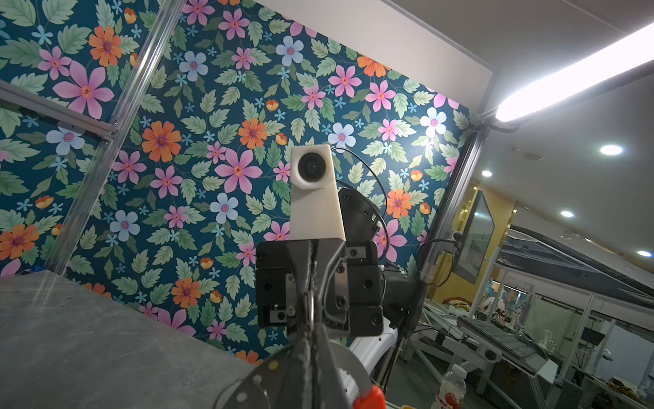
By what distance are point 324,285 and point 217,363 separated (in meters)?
0.629

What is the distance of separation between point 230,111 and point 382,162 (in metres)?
0.496

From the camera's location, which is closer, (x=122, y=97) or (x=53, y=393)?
(x=53, y=393)

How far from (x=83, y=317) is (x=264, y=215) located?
18.82 inches

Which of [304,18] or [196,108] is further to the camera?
[304,18]

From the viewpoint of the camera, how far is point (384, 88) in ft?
2.369

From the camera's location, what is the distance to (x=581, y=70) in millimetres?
444

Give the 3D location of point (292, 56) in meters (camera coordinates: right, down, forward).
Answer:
(-0.066, -0.437, 0.712)

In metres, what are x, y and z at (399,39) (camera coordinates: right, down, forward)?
(0.309, -0.563, 0.819)

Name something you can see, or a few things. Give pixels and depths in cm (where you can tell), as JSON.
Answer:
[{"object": "red sleeve", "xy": [369, 399]}, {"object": "bottle", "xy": [449, 389], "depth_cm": 72.1}]

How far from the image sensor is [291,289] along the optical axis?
7.26 inches

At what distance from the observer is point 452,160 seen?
734mm

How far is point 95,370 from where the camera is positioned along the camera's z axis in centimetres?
43.9

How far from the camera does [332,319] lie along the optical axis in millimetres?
155

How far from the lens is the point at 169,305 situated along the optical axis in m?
0.701

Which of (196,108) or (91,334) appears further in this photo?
(196,108)

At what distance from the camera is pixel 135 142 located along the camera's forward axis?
0.701 metres

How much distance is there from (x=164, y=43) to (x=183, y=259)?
62.3 cm
